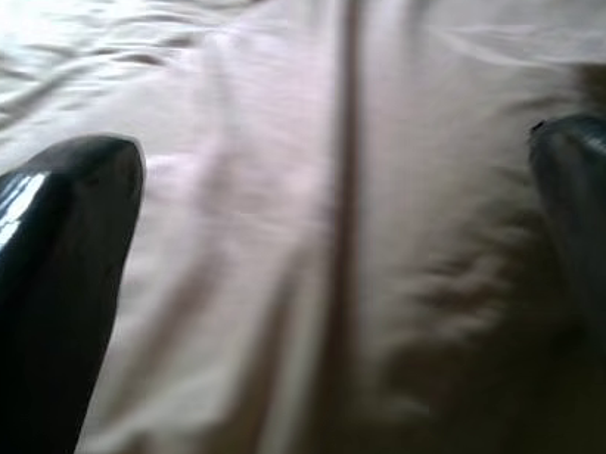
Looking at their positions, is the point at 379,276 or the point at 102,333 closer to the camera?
the point at 102,333

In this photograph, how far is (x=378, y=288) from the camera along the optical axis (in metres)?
0.263

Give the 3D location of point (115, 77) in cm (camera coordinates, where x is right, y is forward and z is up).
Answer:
(-20.5, 64.5, 16.4)

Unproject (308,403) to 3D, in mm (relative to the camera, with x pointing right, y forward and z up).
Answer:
(2, 221, -64)

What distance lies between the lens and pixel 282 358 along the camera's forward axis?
0.234 meters

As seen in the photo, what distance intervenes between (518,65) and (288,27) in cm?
19.6

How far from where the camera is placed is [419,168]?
1.025ft

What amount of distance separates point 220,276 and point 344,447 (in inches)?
3.78

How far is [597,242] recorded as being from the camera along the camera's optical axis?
0.263 ft

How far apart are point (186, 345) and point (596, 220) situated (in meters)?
0.202

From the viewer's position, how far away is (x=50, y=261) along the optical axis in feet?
0.224

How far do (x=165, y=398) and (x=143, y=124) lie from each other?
0.217 m

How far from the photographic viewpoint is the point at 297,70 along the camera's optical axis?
0.416 meters

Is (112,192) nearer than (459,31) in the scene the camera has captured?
Yes

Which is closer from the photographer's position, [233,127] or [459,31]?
[233,127]

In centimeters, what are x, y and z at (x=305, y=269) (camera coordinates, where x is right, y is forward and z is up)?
(0.2, 25.6, -1.8)

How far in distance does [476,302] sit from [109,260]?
0.708ft

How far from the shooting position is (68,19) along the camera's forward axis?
2.411 feet

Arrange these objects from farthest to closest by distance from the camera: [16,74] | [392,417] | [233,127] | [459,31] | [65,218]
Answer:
1. [16,74]
2. [459,31]
3. [233,127]
4. [392,417]
5. [65,218]

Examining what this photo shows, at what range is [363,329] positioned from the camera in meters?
0.250

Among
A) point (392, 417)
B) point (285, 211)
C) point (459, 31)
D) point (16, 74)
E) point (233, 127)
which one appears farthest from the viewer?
point (16, 74)

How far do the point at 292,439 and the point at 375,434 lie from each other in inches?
1.47

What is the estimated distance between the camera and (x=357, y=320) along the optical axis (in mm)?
252
